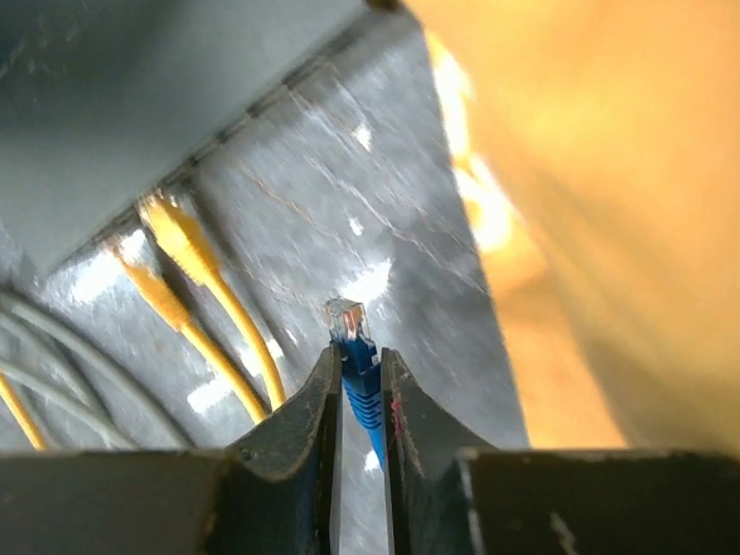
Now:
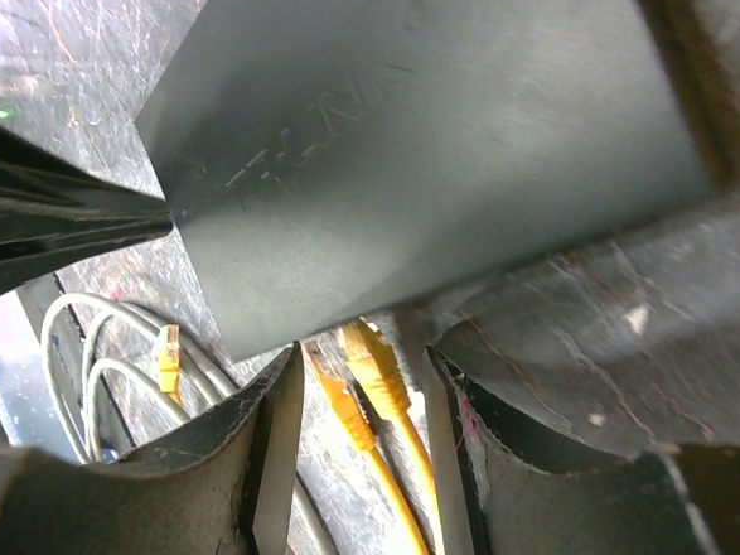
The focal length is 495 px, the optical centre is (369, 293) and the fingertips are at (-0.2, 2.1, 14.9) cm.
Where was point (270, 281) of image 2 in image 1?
[64, 181]
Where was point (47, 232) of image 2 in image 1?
out of view
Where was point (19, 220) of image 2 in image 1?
out of view
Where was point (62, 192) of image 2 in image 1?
out of view
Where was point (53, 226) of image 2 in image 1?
out of view
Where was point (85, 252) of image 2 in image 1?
out of view
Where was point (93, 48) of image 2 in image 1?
out of view
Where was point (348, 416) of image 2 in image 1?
[159, 299]
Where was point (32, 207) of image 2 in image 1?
out of view
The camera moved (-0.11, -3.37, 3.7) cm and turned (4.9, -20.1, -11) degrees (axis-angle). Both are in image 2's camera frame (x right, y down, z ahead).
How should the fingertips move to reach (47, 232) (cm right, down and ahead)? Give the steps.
Match in image 1: out of view, so can't triangulate
Depth by eye ~ 15.9 cm
Right of the camera ~ -10.5 cm
Down from the camera ~ -2.0 cm
From the fingertips = (right, down, depth) - fingertips = (-10.5, -2.0, 15.9) - (-0.2, 2.1, 14.9) = (-10.3, -4.1, 1.0) cm
Would closing now pinch that exact spot? no
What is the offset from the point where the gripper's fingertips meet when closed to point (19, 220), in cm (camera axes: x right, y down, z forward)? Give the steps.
Match in image 1: out of view, so can't triangulate
Depth by eye ~ 14.9 cm
Right of the camera ~ -10.7 cm
Down from the camera ~ -2.2 cm
From the fingertips = (right, down, depth) - fingertips = (-10.7, -2.2, 14.9) - (-0.2, 2.1, 14.9) = (-10.5, -4.3, 0.0) cm
Would closing now pinch that exact spot? no
